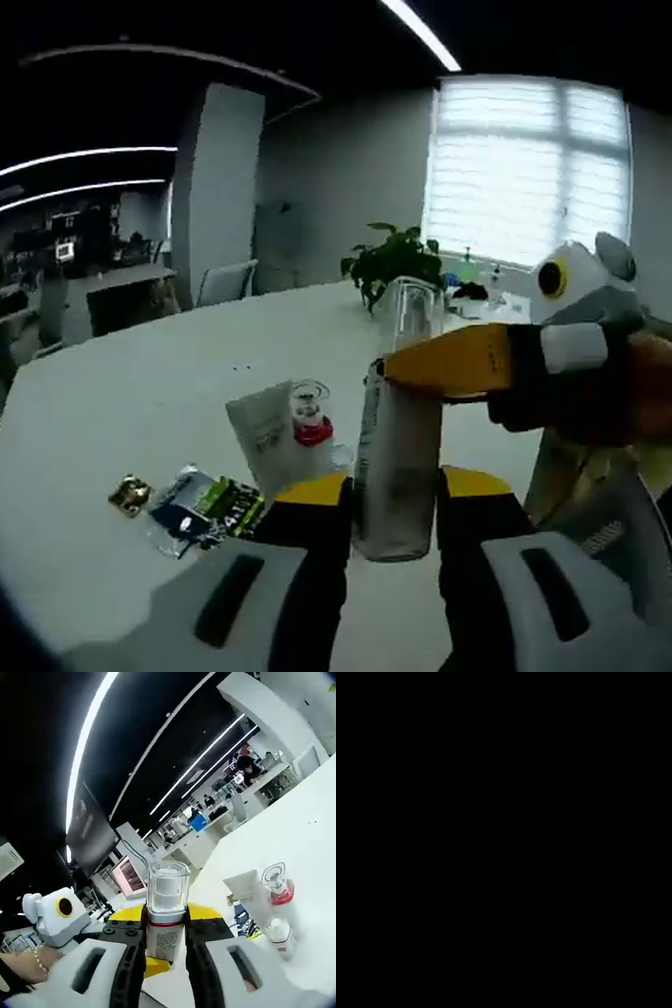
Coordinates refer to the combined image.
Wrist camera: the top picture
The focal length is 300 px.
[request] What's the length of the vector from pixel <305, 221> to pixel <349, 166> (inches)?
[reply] My estimate is 32.1 inches.
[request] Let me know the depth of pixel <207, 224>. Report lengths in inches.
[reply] That's 102.4 inches.
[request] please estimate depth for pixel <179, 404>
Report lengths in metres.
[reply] Estimated at 0.521 metres.
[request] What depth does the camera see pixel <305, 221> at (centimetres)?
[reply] Roughly 320.7 centimetres from the viewpoint.
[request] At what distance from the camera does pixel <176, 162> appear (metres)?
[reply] 2.492 metres.
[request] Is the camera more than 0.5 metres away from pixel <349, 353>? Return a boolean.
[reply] True
